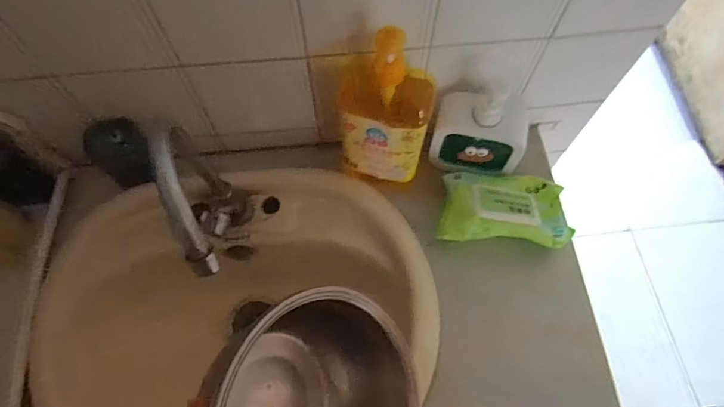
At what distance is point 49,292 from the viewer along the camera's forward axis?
56.5cm

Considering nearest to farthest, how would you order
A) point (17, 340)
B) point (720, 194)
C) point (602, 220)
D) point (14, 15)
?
point (14, 15)
point (17, 340)
point (720, 194)
point (602, 220)

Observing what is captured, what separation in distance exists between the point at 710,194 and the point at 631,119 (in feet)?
1.178

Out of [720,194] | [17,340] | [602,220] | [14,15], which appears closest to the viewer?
[14,15]

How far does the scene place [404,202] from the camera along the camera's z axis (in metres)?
0.687

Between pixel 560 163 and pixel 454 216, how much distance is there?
1.438 meters

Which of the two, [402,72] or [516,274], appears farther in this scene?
[516,274]

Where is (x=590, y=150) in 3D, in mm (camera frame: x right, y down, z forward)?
(902, -208, 1754)

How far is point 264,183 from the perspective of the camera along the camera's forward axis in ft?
2.090

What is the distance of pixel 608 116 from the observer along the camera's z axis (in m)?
1.671

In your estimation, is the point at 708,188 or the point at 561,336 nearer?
the point at 561,336

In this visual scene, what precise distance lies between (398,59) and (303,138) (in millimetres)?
277

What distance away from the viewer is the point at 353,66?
531mm

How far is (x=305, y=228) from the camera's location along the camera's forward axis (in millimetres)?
629

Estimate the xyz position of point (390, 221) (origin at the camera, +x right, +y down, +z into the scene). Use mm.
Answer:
(39, 24, 603)

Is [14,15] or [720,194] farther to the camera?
[720,194]

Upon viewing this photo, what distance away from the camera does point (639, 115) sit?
1.579 m

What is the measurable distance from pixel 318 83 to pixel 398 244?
0.767ft

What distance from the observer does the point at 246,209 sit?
633mm

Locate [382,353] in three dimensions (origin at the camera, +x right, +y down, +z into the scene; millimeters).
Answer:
(22, 160, 474)

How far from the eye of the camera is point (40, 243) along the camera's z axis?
1.993 ft

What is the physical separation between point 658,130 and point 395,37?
1.461m

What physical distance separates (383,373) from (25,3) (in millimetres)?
537
